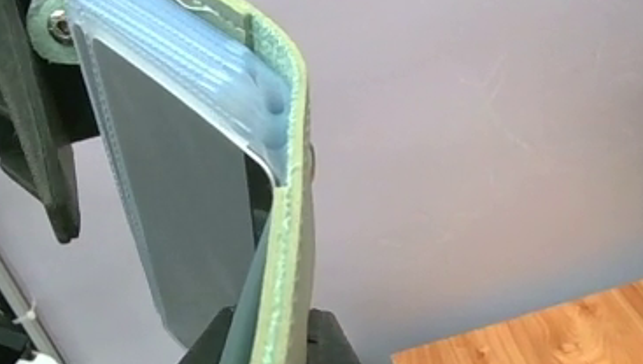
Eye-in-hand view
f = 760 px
Input: quick q: point <18, 198> farther from cam than the card near <160, 11>? True or false?
Output: true
Input: Is point <475, 226> less than 400 mm out from the lens? True or false?
Output: false
Input: What distance separates the card near <160, 11> from point <358, 132>?
Output: 580 mm
Input: Give an estimate of the distance between point <18, 198> and point <475, 226>.
Output: 444 mm
Input: Camera-to-point <332, 83> range?
Output: 688 mm
Input: Quick sanity check: point <358, 132> more than 300 mm out from the camera? True or false?
Output: true
